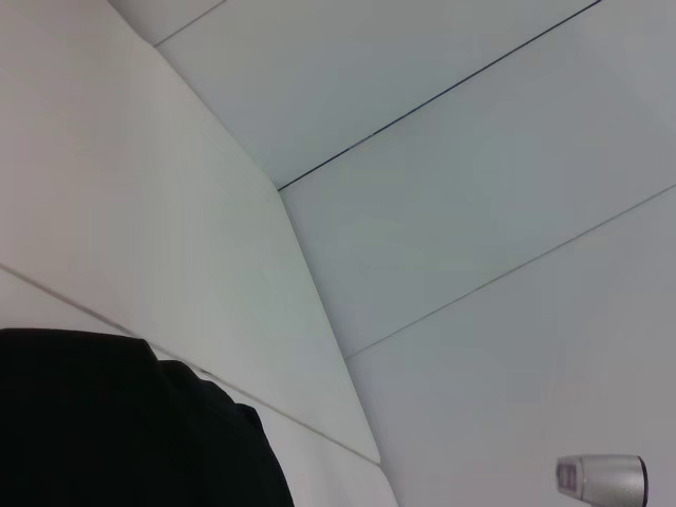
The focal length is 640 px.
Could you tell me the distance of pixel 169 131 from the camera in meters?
0.798

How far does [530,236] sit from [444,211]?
149 millimetres

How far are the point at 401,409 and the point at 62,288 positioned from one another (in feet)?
2.129

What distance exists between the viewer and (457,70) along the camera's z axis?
1.130 m

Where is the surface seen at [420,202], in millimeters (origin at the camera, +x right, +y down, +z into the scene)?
(155, -96, 1106)

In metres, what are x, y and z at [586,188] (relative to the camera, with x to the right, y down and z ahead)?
(0.392, -0.106, 0.993)

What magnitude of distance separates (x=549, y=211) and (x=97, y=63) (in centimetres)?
67.8

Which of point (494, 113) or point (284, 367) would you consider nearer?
point (284, 367)

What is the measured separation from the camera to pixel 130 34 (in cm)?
85.6

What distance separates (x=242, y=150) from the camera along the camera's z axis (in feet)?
3.683

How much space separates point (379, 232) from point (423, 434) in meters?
0.353

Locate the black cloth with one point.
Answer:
(116, 424)

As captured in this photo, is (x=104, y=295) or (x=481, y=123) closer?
(x=104, y=295)

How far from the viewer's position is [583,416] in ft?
2.834

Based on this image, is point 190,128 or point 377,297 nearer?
point 190,128

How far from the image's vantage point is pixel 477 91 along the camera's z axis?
1.136 metres

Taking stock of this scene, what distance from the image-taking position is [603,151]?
3.296 ft

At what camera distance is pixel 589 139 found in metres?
1.020
